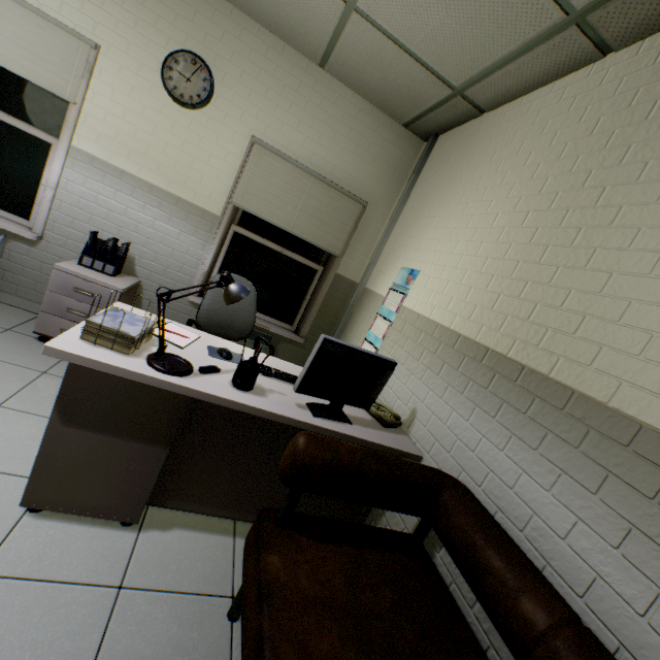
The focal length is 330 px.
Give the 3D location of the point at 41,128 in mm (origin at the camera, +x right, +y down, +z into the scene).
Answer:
(-2593, -1814, 2969)

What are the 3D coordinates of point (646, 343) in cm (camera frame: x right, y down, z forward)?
(113, 5, 118)

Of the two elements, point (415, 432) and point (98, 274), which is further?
point (98, 274)

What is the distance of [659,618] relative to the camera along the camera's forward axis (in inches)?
36.1

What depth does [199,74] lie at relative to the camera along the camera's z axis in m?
2.95

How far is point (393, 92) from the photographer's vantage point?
3012 millimetres

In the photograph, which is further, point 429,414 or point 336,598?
point 429,414

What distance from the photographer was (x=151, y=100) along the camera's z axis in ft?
9.71

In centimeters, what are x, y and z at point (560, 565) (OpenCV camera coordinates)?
(81, 83, 116)

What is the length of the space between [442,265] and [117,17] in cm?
338

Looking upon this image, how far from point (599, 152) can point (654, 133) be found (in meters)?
0.22

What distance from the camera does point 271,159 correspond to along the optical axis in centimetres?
328

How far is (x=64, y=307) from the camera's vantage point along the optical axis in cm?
276

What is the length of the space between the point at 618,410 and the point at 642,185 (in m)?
0.97

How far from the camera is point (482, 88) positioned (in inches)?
96.7

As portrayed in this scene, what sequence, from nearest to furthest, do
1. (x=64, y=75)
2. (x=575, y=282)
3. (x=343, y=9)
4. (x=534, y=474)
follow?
(x=534, y=474) → (x=575, y=282) → (x=343, y=9) → (x=64, y=75)

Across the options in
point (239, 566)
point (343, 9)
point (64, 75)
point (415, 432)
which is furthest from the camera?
point (64, 75)

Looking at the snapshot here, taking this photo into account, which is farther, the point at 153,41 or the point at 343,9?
the point at 153,41

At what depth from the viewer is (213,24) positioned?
2912 millimetres

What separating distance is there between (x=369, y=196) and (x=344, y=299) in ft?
3.89

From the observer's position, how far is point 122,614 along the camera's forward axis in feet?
4.40

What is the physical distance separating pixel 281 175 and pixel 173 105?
110 cm

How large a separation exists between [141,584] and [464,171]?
3.32 m
